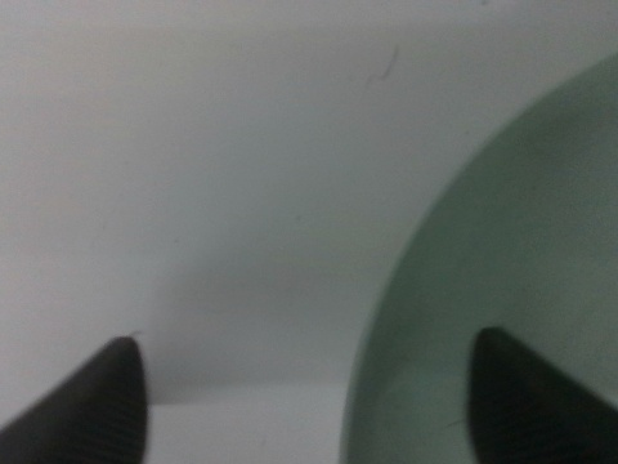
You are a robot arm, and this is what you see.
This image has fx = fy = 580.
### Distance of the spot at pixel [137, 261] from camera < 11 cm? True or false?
False.

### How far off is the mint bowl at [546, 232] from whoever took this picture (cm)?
14.7 cm.

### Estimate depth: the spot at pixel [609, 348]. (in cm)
14.4 cm.

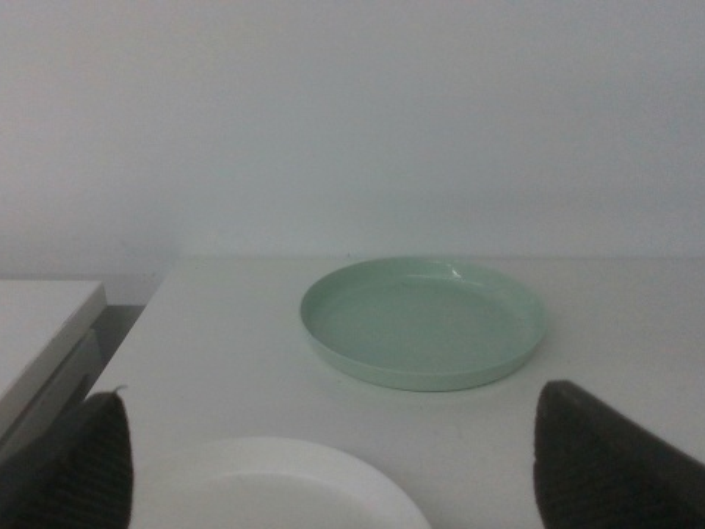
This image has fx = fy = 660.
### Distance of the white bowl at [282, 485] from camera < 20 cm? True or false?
False.

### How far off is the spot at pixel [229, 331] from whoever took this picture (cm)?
54.3 cm.

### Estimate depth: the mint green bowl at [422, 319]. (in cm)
55.6 cm.

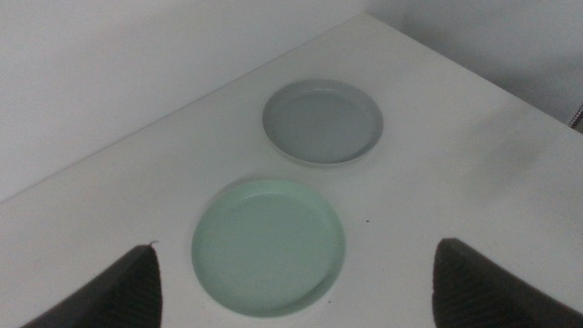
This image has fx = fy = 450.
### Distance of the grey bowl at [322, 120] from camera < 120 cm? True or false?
True.

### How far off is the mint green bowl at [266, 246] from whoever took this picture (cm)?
57.2 cm.

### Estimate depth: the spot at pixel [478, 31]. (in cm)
89.4 cm.

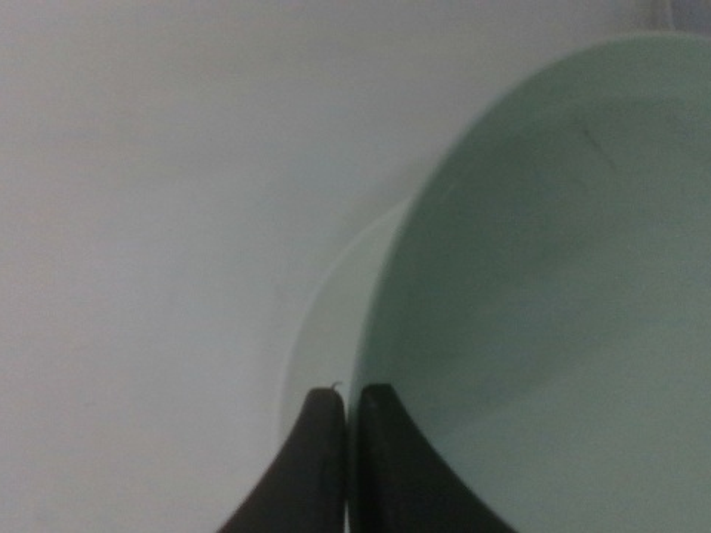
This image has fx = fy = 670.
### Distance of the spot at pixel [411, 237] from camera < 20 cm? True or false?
True.

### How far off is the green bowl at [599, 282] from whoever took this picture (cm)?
16.8 cm.

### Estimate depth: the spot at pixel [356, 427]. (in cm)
11.4 cm.

